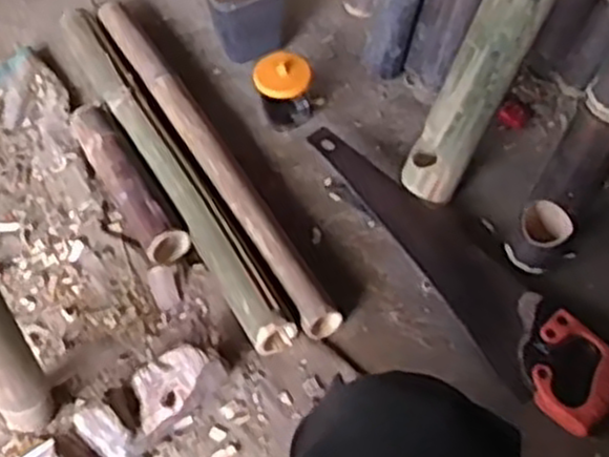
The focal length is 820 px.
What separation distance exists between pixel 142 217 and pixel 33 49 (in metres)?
0.43

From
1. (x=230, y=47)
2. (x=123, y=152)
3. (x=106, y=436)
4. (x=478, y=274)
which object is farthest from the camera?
(x=230, y=47)

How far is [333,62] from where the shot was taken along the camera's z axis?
123.2 centimetres

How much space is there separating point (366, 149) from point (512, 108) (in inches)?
8.49

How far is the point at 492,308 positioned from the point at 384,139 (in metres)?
0.32

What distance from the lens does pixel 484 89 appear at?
0.93m

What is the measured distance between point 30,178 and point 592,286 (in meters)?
0.75

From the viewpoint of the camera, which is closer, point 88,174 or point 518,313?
point 518,313

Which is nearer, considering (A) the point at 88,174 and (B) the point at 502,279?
(B) the point at 502,279

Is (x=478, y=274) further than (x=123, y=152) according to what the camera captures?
No

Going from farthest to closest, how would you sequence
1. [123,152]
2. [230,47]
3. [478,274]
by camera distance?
[230,47] > [123,152] > [478,274]

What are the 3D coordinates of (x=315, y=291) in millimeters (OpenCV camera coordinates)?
(13, 74, 955)

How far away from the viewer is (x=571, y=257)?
100.5cm

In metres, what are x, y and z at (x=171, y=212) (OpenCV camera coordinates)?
(-0.167, -0.020, 1.029)

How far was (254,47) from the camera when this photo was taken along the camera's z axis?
1.21 metres

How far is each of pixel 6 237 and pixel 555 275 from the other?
69.6cm

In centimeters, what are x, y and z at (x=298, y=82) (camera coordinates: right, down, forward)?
(-0.8, -19.6, 110.1)

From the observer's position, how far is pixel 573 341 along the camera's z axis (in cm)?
90.7

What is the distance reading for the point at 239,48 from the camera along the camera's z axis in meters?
1.21

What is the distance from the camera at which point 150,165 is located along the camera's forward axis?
3.554 ft

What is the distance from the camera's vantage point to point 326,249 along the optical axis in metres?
1.05

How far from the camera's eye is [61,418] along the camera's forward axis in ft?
3.02

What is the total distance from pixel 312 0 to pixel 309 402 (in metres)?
0.72
